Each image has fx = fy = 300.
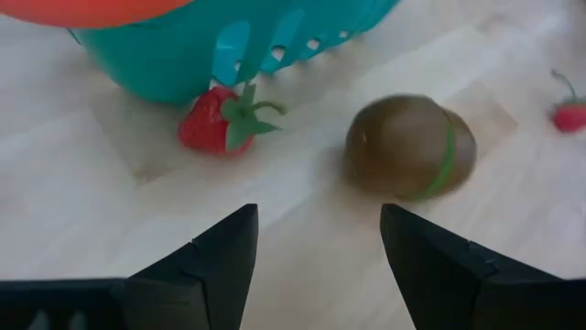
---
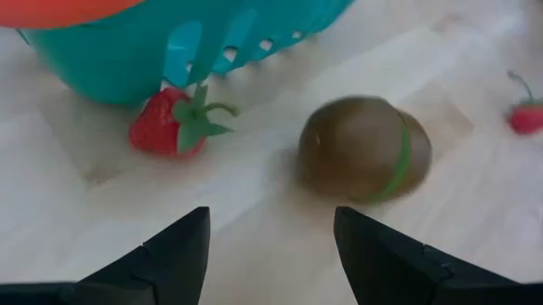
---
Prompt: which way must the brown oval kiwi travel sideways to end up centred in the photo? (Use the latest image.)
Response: left

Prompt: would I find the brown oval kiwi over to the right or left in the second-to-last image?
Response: right

